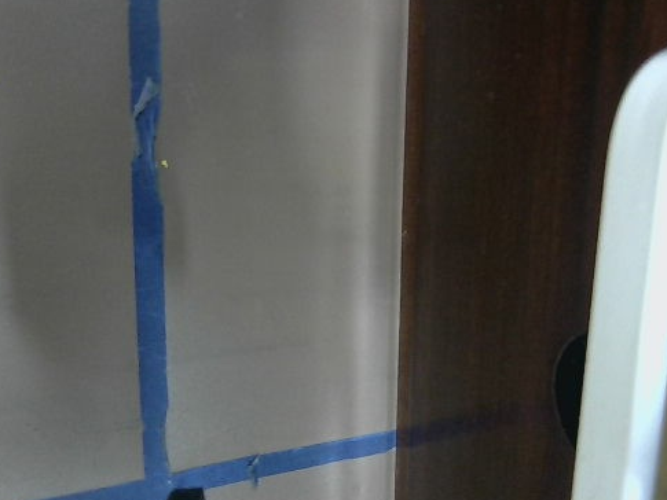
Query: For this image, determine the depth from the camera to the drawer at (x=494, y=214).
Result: 21.5 centimeters
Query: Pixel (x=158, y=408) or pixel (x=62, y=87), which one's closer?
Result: pixel (x=62, y=87)
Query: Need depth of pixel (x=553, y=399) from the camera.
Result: 19.1 centimeters
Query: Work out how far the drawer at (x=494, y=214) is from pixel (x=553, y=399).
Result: 6.3 centimeters
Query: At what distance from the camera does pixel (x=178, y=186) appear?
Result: 23.4 centimeters
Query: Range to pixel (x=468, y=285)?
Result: 23.2 centimeters
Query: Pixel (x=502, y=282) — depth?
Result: 21.3 centimeters
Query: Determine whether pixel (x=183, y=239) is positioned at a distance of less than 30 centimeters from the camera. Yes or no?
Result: yes
